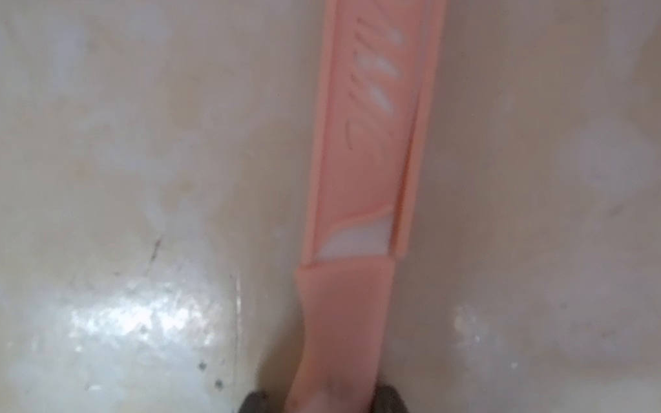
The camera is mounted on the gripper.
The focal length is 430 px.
What's the distance from my viewpoint to the pink knife at (375, 68), in centimeters? Number only. 7.5
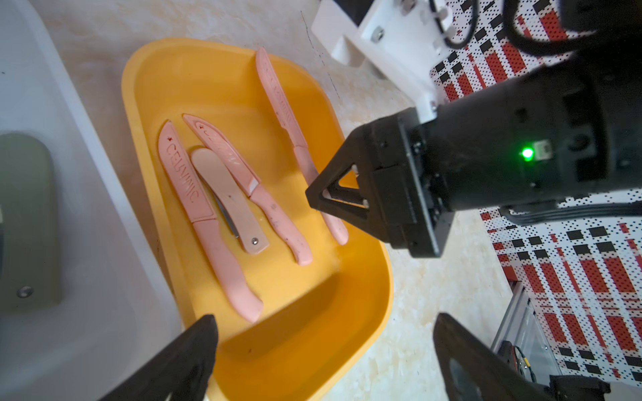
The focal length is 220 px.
What's the distance from my viewpoint to the salmon-pink sheathed knife at (194, 208), in centimeters? Number only. 18.5
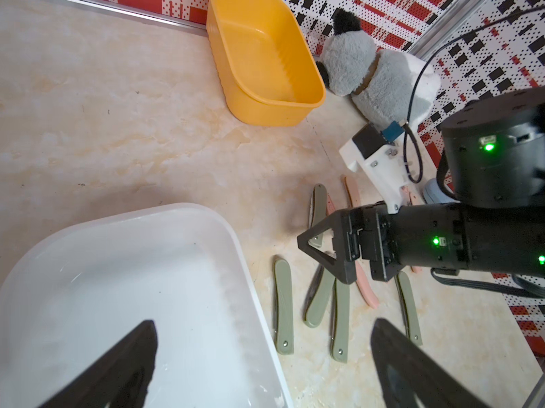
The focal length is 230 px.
What's the distance from my viewpoint to the white storage box at (244, 268), in centimeters? Number only. 21.3
